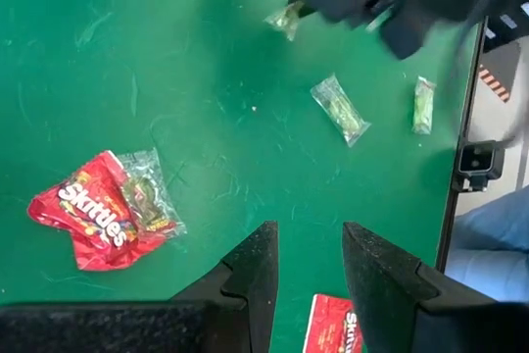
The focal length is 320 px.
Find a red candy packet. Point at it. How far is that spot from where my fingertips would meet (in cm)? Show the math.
Where the fingertips would meet: at (312, 235), depth: about 11.0 cm
Red candy packet: at (82, 206), depth: about 22.6 cm
Ahead = object depth - fingertip depth = 22.6 - 11.0 = 11.6 cm
Right of the fingertips: about -15.4 cm
Down from the fingertips: about 0.0 cm
Distance = sqrt(ahead^2 + right^2 + down^2) = sqrt(11.6^2 + (-15.4)^2 + 0.0^2) = 19.3 cm
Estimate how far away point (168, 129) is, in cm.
27.2
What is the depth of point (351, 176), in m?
0.358
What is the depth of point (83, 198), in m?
0.228
